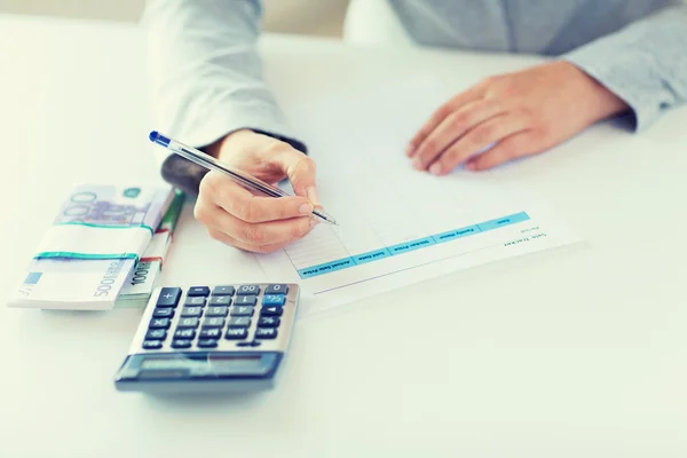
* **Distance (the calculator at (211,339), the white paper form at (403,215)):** 0.182m.
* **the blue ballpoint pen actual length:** 0.140m.
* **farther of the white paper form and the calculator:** The white paper form.
